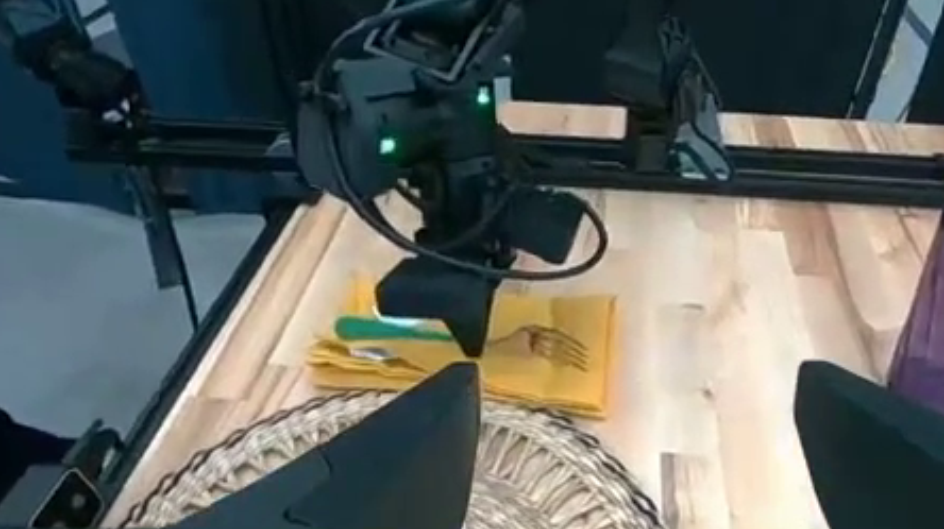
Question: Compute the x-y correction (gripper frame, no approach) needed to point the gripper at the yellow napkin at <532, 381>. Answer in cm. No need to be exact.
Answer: left by 4, down by 21

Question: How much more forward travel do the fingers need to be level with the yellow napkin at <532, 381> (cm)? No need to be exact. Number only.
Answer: 37

